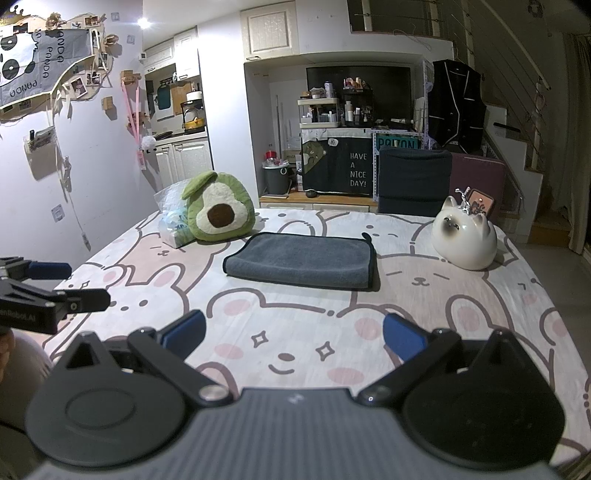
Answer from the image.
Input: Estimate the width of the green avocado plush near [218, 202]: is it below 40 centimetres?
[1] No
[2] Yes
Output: 2
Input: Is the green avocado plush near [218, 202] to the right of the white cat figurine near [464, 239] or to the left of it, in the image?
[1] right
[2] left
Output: 2
